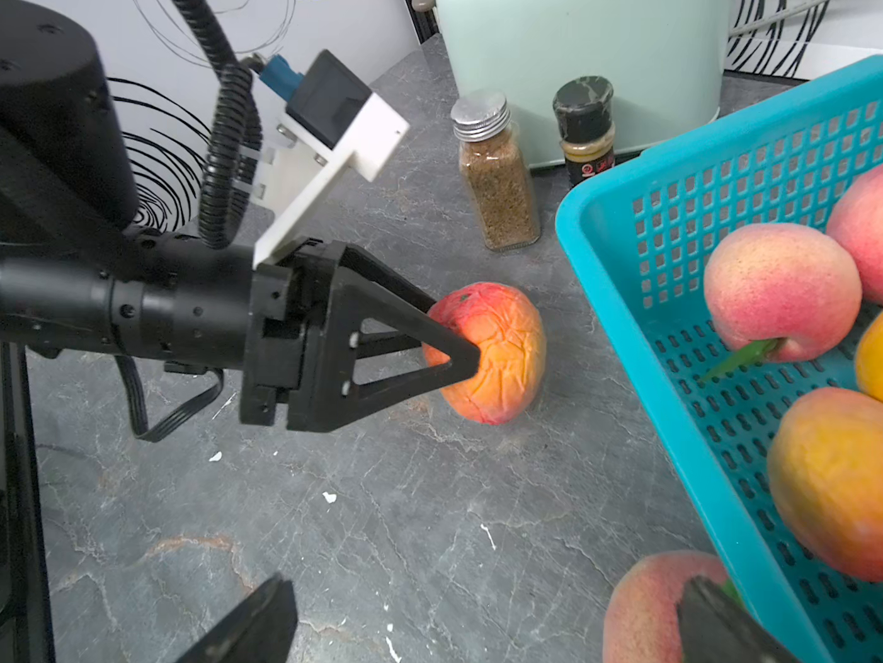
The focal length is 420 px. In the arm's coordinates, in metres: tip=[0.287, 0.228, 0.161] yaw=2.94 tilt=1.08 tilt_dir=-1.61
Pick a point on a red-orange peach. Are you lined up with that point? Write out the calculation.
Red-orange peach: at (644, 657)
Where the gripper would land if lowered straight down: (572, 591)
Error right in the picture ≈ 0.032 m
Error up in the picture ≈ -0.021 m
Picture right, in the arm's axes = (cos(yaw), sin(yaw)) = (cos(2.94), sin(2.94)) = (-0.980, 0.200)
Picture up, in the arm's axes = (-sin(yaw), cos(yaw)) = (-0.200, -0.980)
Move = error right · picture right + error up · picture up = 0.032 · (-0.980, 0.200) + (-0.021) · (-0.200, -0.980) = (-0.027, 0.027) m
Target = tip + move = (0.287, 0.228) + (-0.027, 0.027) = (0.260, 0.255) m
Length of the move = √((-0.027)² + 0.027²) = 0.038 m
Lined up (within 0.02 m)? 0.038 ≥ 0.02, so no
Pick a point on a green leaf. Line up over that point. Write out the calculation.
Green leaf: at (757, 350)
Where the gripper would land if lowered straight down: (572, 591)
Error right in the picture ≈ 0.112 m
Error up in the picture ≈ 0.100 m
Picture right, in the arm's axes = (cos(yaw), sin(yaw)) = (cos(2.94), sin(2.94)) = (-0.980, 0.200)
Picture up, in the arm's axes = (-sin(yaw), cos(yaw)) = (-0.200, -0.980)
Move = error right · picture right + error up · picture up = 0.112 · (-0.980, 0.200) + 0.100 · (-0.200, -0.980) = (-0.130, -0.076) m
Target = tip + move = (0.287, 0.228) + (-0.130, -0.076) = (0.157, 0.152) m
Length of the move = √((-0.130)² + (-0.076)²) = 0.151 m
Lined up to begin with (within 0.02 m)? 0.151 ≥ 0.02, so no
